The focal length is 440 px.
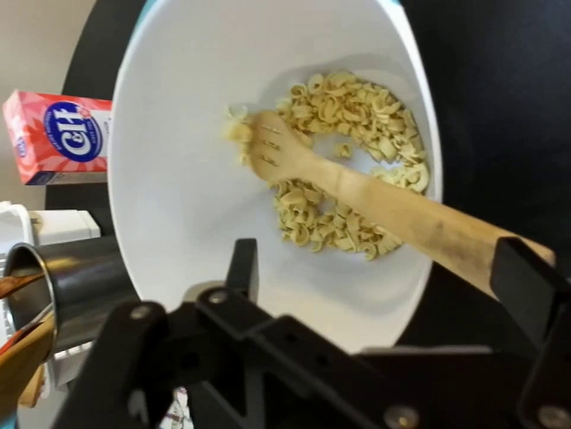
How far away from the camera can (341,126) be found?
1.331 ft

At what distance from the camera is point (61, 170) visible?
0.48 metres

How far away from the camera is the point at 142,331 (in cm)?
10.1

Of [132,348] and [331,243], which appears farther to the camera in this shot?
[331,243]

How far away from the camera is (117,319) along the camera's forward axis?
0.11 m

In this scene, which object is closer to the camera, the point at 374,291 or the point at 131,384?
the point at 131,384

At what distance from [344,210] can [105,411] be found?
0.34m

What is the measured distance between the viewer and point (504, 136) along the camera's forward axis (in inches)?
12.91

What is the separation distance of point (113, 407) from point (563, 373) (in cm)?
8.2

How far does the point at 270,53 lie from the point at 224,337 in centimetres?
33.1

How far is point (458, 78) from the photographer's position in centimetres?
34.6

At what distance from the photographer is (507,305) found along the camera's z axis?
0.15 metres

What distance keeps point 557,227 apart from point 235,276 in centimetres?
27.9

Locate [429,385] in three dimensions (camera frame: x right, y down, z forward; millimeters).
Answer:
(29, 34, 86)

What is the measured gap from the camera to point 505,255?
0.15 metres

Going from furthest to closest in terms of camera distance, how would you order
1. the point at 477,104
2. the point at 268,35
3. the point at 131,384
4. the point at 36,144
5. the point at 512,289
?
the point at 36,144 > the point at 268,35 > the point at 477,104 > the point at 512,289 > the point at 131,384

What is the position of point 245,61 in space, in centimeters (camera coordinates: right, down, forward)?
(-3.5, -13.5, 38.6)

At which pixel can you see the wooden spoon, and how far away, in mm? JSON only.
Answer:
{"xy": [390, 206], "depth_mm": 213}
